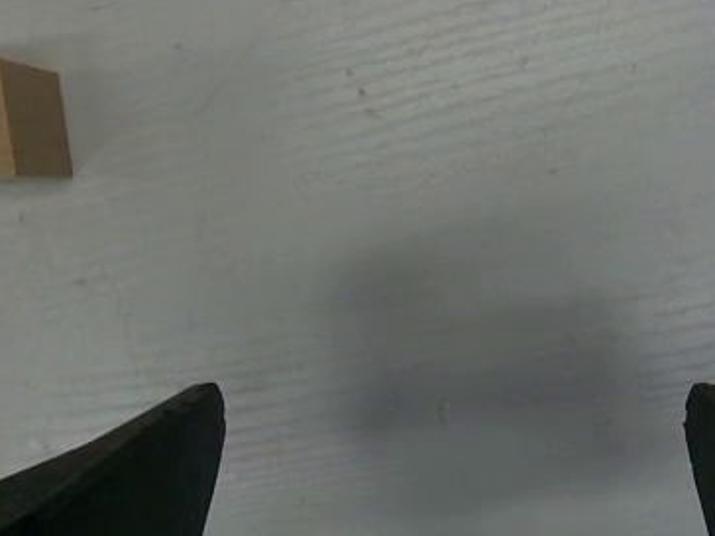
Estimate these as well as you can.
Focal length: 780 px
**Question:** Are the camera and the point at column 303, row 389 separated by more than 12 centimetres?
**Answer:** yes

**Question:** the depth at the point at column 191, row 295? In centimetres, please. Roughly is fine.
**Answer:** approx. 20 centimetres

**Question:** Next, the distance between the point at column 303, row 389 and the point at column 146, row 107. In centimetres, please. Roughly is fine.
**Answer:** approx. 8 centimetres

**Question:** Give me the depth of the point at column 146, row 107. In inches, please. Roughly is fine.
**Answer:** approx. 8 inches

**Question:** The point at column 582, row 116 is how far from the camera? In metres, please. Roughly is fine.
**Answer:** approx. 0.17 metres

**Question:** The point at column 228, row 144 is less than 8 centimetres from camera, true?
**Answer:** no

